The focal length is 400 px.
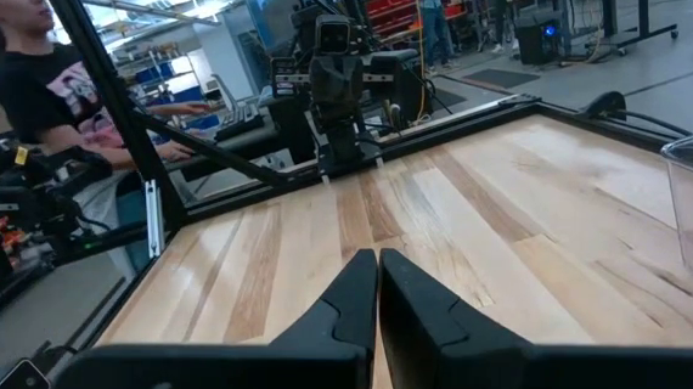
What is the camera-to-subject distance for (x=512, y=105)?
2.364ft

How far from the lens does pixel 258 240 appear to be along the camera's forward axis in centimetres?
55.6

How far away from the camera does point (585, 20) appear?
11.735 feet

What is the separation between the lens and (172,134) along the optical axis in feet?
2.40

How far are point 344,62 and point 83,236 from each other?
2.038ft

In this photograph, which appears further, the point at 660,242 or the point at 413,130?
the point at 413,130

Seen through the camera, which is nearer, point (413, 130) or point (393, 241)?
point (393, 241)

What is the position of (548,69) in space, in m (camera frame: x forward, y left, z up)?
(3.395, -1.726, 1.064)

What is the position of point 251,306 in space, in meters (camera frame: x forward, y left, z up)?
(0.412, 0.100, -0.118)

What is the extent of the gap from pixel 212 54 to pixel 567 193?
395.5 centimetres

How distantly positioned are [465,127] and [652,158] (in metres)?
0.30

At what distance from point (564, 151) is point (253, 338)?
446 millimetres

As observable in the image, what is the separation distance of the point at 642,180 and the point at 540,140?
182 millimetres

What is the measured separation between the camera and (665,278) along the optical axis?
28.8 cm

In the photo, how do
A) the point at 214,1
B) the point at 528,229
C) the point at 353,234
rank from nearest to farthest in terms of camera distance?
the point at 528,229 → the point at 353,234 → the point at 214,1

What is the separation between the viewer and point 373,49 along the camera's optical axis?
23.84 inches

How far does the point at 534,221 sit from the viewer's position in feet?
1.32

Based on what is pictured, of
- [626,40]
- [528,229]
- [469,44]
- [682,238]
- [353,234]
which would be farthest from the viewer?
[469,44]

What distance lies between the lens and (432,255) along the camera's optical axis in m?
0.40

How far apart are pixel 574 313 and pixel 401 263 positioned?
254 mm

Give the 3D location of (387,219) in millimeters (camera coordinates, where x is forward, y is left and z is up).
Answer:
(497, -50, -31)

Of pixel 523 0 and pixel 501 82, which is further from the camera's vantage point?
pixel 523 0

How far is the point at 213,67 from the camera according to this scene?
3834 mm
